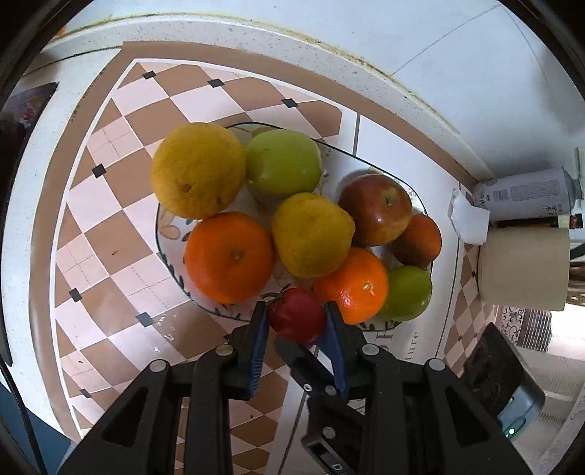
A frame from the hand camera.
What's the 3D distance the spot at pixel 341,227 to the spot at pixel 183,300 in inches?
5.5 inches

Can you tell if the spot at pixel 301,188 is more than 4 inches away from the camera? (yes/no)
Yes

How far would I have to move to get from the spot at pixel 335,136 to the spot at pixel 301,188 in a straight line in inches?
4.4 inches

